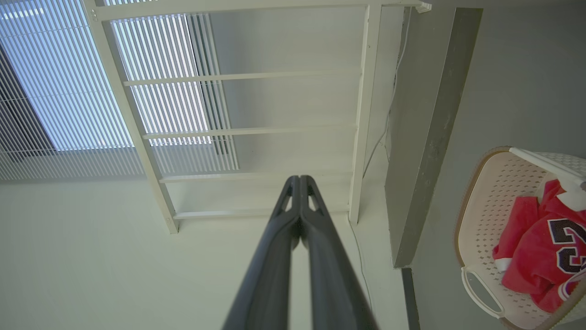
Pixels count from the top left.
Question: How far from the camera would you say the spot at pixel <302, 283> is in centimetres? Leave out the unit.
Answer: 96.8

